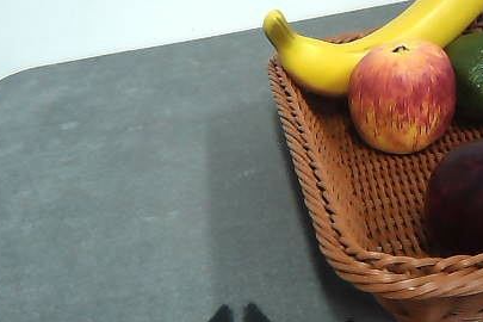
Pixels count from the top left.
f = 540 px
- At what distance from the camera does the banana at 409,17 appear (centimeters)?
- 40.6 centimeters
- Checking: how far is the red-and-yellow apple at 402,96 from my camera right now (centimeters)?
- 34.0 centimeters
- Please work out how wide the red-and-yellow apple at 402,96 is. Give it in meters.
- 0.068 meters
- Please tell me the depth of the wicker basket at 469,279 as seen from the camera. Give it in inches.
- 8.0 inches
